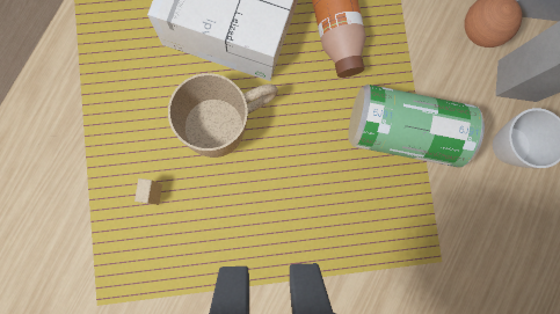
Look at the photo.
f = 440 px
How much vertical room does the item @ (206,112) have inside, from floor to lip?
2.7in
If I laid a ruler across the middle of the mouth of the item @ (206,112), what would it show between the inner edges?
2.7in
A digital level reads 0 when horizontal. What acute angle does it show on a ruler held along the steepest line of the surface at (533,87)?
90 degrees
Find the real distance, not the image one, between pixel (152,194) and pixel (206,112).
4.3in
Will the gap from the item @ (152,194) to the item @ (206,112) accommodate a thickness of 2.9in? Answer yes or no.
No
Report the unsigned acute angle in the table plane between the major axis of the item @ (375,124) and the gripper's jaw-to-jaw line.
13 degrees
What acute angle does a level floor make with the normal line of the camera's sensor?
81 degrees
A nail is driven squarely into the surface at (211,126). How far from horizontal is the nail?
90 degrees
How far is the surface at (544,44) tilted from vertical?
0 degrees
